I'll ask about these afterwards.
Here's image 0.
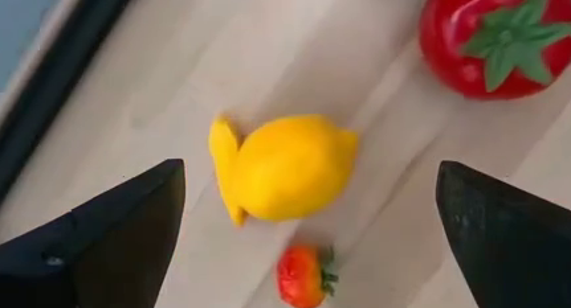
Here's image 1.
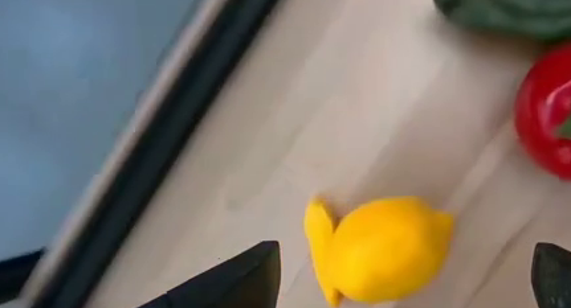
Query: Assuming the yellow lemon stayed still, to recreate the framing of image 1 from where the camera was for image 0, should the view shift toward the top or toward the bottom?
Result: toward the top
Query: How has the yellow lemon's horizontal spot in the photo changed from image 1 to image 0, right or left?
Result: left
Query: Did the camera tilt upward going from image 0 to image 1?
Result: yes
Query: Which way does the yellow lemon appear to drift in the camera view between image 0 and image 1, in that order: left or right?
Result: right
